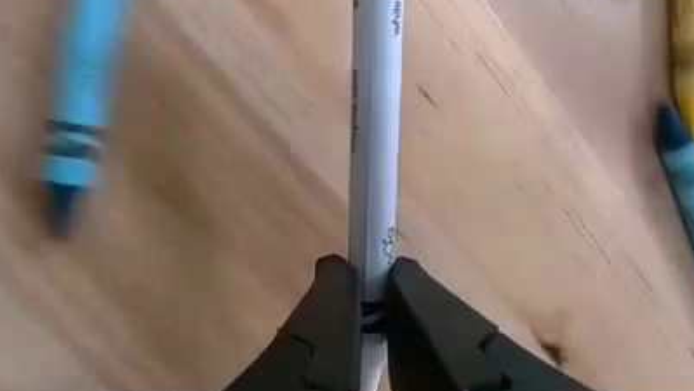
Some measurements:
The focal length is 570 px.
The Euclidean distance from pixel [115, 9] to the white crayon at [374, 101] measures 5.7 cm.
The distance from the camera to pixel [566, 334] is 15.7 cm.
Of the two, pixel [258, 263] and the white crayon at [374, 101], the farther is pixel [258, 263].
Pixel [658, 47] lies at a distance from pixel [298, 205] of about 10.8 cm.
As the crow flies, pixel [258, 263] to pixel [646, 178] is 11.0 cm.
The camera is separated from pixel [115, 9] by 10.9 cm.
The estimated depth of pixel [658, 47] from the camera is 15.4 cm.
